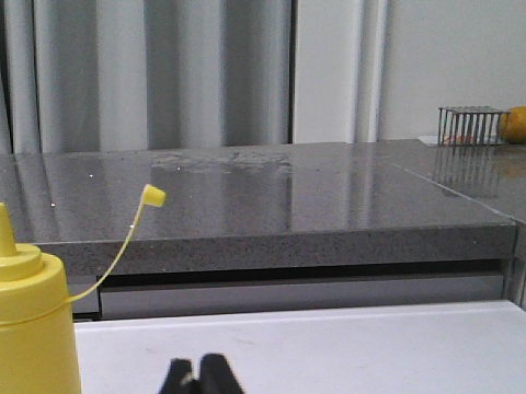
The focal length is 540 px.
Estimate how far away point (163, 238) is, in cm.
57.3
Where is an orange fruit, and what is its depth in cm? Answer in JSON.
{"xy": [521, 125], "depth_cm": 100.8}
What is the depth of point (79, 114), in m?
1.161
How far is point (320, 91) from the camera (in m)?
1.127
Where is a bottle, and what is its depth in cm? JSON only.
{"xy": [11, 298], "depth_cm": 28.7}
